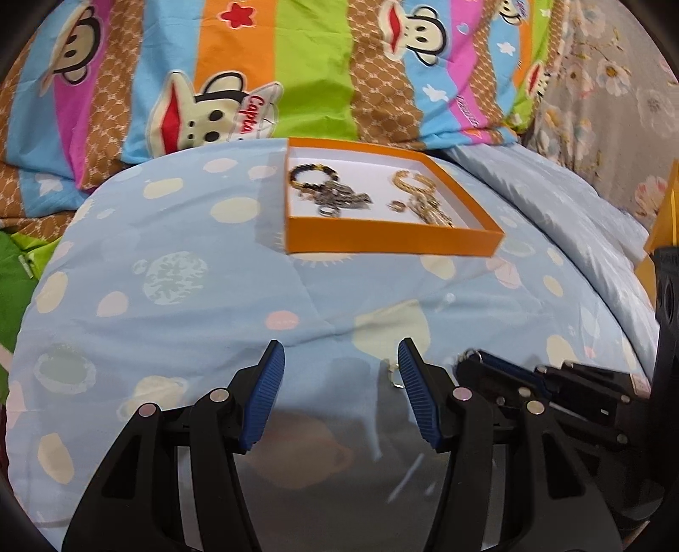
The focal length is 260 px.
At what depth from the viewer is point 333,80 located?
1.185 ft

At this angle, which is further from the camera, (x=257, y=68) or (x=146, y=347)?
(x=257, y=68)

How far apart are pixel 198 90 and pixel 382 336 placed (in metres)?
0.406

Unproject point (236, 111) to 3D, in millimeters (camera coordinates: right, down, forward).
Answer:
(-160, -256, 326)

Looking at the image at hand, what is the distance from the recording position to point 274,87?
1.078 ft

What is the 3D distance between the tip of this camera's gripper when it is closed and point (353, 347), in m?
0.020

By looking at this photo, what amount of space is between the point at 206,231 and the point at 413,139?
0.423 meters

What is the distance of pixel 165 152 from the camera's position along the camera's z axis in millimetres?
300

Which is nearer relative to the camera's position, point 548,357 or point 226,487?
point 226,487

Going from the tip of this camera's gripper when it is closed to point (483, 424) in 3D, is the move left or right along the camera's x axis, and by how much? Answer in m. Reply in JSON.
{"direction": "right", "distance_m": 0.042}

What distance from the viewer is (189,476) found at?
7.9 centimetres

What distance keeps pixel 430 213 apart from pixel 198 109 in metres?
0.352

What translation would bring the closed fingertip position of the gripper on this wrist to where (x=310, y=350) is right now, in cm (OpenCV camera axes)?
(-1.6, 0.7, 1.1)

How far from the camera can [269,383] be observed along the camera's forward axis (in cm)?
9.5

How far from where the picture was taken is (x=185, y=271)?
0.164 m

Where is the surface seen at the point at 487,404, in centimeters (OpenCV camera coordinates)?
(4.7, 4.1, 6.6)

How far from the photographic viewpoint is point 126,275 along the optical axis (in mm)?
150

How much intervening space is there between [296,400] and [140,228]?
0.205m

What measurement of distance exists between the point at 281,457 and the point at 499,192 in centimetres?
49.1

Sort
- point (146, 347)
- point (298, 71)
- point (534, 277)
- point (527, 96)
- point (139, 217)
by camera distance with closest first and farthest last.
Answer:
point (146, 347)
point (139, 217)
point (534, 277)
point (298, 71)
point (527, 96)

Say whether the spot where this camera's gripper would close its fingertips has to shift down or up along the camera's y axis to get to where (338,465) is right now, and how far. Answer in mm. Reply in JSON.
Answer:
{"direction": "down", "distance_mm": 55}

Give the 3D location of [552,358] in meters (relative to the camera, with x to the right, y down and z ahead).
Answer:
(0.179, 0.069, 0.157)

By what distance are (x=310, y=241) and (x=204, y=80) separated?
0.330 m

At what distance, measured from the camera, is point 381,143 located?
44.4 cm

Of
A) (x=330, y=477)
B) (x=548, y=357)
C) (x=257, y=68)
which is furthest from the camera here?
(x=257, y=68)

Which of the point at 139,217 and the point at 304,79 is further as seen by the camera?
the point at 304,79

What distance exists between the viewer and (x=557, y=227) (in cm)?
29.7
